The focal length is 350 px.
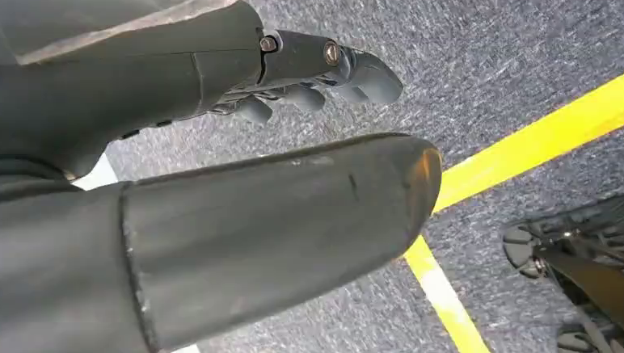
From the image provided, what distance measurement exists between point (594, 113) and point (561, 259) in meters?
0.191

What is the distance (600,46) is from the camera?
409mm

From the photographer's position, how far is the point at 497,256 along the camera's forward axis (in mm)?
533

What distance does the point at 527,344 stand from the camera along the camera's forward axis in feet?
1.749

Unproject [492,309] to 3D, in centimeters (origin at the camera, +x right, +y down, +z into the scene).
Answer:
(29.4, 21.7, 55.5)

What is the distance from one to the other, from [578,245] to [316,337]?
1.959 ft

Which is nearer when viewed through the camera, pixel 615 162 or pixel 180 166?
pixel 615 162

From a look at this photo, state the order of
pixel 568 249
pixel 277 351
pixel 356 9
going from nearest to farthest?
pixel 568 249
pixel 356 9
pixel 277 351

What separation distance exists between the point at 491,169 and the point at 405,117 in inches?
6.13

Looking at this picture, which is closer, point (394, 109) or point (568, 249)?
point (568, 249)

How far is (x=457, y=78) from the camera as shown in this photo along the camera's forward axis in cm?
51.2

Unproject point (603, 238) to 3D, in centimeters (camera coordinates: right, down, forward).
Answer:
(36.5, 7.8, 42.7)

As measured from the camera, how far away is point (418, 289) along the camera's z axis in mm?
634

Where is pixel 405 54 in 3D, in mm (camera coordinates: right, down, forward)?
(147, -193, 549)

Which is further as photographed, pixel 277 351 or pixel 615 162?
pixel 277 351

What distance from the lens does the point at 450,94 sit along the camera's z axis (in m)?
0.522

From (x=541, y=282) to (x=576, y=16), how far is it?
14.20 inches

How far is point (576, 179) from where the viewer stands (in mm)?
450

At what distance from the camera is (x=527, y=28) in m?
0.447

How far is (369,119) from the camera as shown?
615 millimetres

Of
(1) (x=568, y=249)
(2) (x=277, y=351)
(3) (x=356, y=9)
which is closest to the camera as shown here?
(1) (x=568, y=249)

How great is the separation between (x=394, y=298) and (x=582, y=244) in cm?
34.5

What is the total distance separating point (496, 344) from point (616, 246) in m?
0.248
